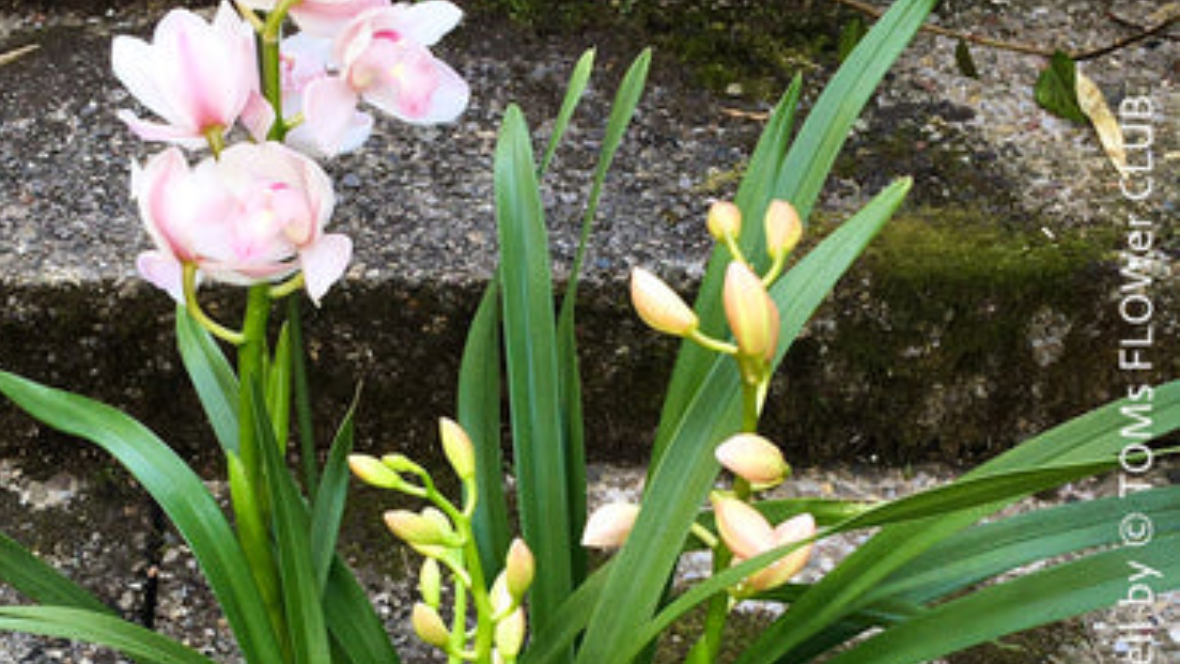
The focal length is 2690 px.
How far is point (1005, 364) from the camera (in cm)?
196.4
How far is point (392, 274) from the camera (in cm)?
190.7
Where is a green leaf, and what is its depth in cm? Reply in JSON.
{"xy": [533, 380], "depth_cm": 151.9}
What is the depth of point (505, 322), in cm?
151.4
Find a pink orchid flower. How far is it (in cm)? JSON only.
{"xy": [238, 219], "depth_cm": 126.0}
